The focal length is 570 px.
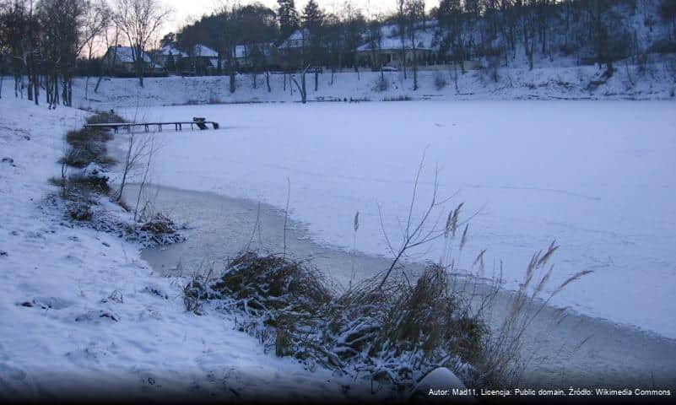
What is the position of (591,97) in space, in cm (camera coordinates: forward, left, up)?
(4412, -1975, 820)

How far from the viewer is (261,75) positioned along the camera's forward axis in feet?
226

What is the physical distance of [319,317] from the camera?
4949mm

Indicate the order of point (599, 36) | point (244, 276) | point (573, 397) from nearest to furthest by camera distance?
point (573, 397) → point (244, 276) → point (599, 36)

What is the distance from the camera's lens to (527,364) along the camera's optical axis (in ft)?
15.3

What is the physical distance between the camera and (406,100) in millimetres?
50500

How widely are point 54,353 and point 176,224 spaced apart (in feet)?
18.1

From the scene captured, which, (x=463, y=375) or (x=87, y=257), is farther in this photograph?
(x=87, y=257)

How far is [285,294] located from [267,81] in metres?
60.2

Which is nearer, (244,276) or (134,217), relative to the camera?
(244,276)

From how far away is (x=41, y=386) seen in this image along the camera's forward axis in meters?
3.47

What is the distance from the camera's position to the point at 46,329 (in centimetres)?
429

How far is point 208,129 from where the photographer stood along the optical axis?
27.4 m

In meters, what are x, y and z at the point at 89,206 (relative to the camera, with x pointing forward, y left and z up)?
(8.90, 3.90, -0.06)

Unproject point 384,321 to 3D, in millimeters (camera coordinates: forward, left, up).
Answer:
(4559, -374, -956)

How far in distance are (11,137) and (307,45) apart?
191 ft

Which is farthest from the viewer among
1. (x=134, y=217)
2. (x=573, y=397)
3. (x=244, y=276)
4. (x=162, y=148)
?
(x=162, y=148)

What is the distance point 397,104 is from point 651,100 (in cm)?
1744

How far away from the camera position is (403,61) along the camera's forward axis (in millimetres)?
62844

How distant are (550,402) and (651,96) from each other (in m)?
42.3

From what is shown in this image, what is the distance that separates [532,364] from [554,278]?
2130 millimetres

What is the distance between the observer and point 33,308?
15.4 feet

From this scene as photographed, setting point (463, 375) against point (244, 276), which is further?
point (244, 276)
